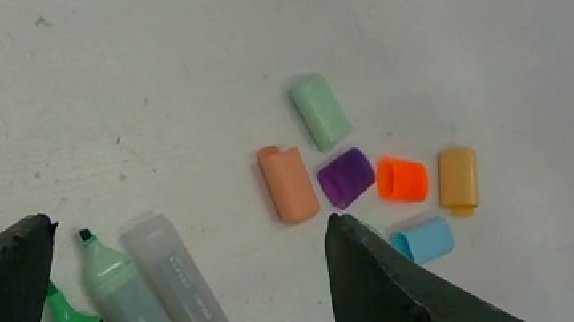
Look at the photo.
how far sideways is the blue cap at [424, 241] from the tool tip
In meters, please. Roughly 0.125 m right.
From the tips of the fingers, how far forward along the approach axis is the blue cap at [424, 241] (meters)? About 0.119 m along the axis.
